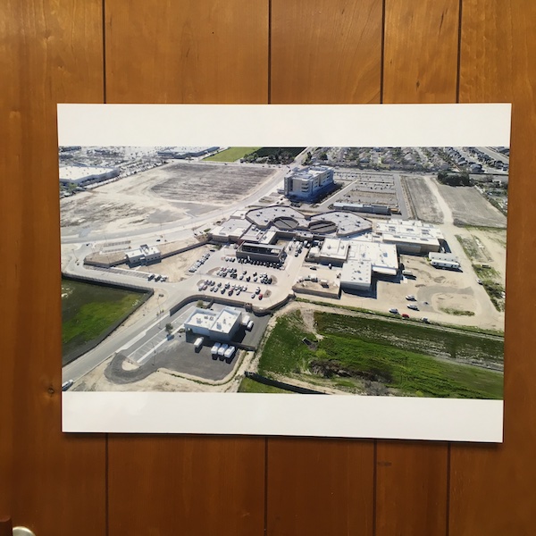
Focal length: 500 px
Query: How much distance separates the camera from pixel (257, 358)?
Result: Approximately 21.7 inches
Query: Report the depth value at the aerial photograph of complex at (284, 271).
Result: Approximately 22.2 inches
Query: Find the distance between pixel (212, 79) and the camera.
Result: Approximately 22.2 inches
